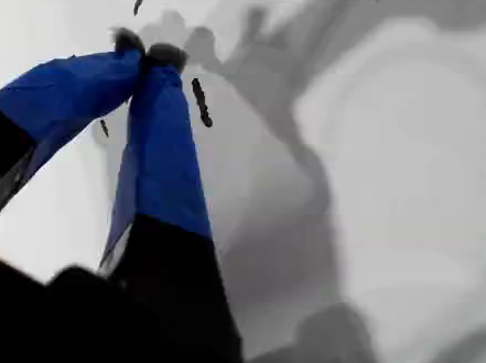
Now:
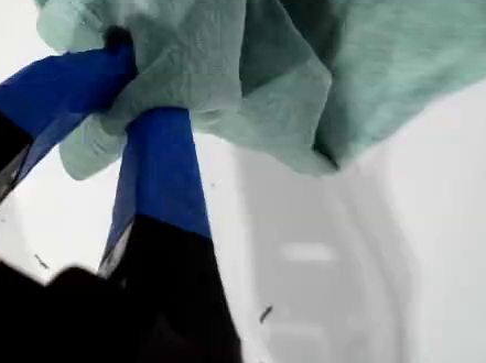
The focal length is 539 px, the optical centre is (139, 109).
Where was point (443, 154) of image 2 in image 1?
out of view
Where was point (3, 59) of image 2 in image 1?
out of view
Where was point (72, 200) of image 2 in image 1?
out of view
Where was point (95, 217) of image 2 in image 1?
out of view
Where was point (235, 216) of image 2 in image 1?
out of view
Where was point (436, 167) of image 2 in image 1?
out of view
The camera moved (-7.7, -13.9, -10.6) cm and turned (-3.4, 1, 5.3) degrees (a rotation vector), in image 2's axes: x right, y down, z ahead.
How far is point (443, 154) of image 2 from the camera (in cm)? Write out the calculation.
Same point in image 1: out of view, so can't triangulate
Estimated depth ≈ 25.7 cm
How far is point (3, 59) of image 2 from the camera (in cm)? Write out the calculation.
Same point in image 1: out of view, so can't triangulate
Estimated depth ≈ 35.1 cm
